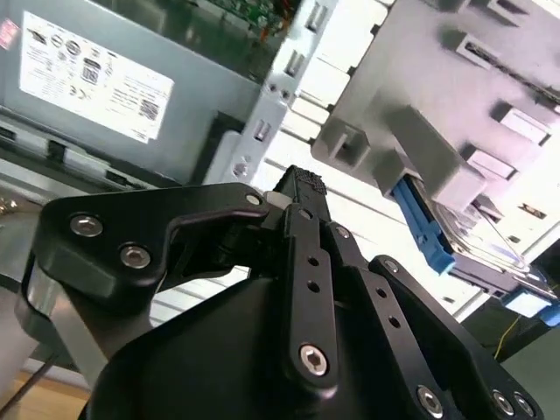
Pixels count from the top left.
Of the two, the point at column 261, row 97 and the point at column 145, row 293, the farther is the point at column 261, row 97.
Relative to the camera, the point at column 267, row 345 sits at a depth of 2.8in.
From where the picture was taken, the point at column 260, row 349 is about 2.7in away.
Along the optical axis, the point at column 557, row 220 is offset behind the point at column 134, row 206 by 12.7in.
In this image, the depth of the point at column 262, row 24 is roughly 11.6in.
